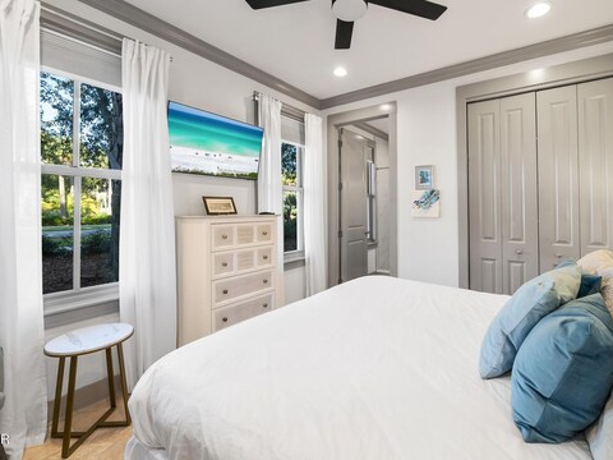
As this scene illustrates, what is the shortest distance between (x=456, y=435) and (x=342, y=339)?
2.17 feet

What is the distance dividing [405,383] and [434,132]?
9.57 ft

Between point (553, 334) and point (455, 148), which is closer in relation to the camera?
point (553, 334)

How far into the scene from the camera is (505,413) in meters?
0.83

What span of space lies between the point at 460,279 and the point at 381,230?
2736 millimetres

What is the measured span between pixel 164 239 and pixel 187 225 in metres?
0.21

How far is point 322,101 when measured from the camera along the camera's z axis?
160 inches

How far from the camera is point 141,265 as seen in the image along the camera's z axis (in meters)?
2.37

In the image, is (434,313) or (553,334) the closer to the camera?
(553,334)

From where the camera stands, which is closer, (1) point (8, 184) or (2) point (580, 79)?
(1) point (8, 184)

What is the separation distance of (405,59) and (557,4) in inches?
48.5

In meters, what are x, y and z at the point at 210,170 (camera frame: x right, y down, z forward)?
(-0.84, -0.53, 2.89)

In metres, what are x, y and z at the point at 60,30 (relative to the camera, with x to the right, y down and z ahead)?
(-1.50, -1.24, 2.10)

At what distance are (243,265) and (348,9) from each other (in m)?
2.06

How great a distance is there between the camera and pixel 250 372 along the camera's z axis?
1.13 meters

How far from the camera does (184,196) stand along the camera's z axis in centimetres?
279

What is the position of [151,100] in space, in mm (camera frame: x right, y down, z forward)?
(-1129, -962, 2428)

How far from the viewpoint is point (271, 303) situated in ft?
9.81

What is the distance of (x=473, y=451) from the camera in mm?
704

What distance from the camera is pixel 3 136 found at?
6.13ft

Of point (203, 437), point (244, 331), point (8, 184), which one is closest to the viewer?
point (203, 437)

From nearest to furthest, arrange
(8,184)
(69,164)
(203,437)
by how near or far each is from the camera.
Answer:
(203,437), (8,184), (69,164)

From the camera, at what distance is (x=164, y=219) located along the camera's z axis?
8.05 ft
